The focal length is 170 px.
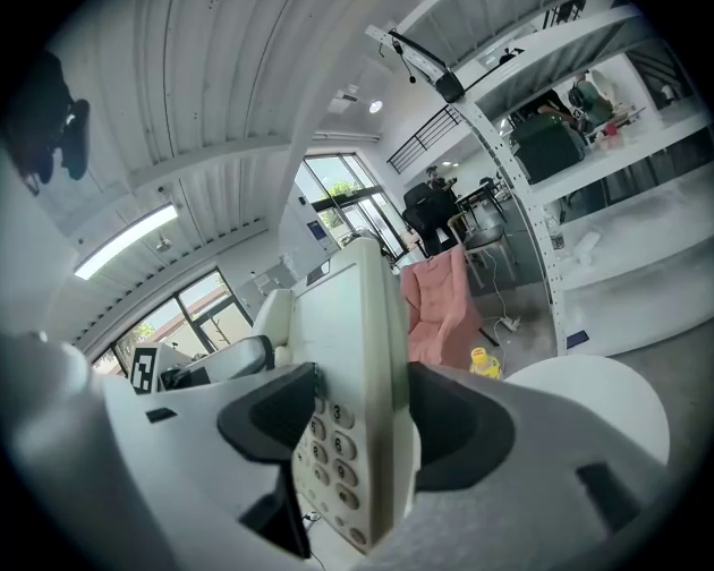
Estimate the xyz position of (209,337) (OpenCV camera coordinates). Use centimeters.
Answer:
(-262.8, 94.3, 243.3)

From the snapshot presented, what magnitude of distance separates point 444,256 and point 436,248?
66.1cm

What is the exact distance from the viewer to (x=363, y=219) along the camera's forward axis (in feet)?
16.560

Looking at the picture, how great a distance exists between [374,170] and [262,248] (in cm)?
511.8

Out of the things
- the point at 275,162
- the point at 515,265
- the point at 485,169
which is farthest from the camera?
the point at 485,169

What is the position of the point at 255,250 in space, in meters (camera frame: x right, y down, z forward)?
(-1.961, -0.655, 2.978)

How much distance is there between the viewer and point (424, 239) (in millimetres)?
1891

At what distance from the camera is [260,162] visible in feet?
5.660

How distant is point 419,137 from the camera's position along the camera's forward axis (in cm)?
488.9

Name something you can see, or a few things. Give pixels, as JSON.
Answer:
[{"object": "keypad", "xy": [339, 468]}]

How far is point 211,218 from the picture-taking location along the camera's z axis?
6.444ft

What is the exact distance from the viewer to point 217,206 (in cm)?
186.5

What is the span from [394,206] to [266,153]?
537.6 centimetres

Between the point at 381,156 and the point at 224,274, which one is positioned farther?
the point at 381,156

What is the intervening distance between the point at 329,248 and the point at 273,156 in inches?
89.23

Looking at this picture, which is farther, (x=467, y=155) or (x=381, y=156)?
(x=381, y=156)

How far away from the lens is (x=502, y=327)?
1174 mm

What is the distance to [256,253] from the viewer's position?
2.984 m
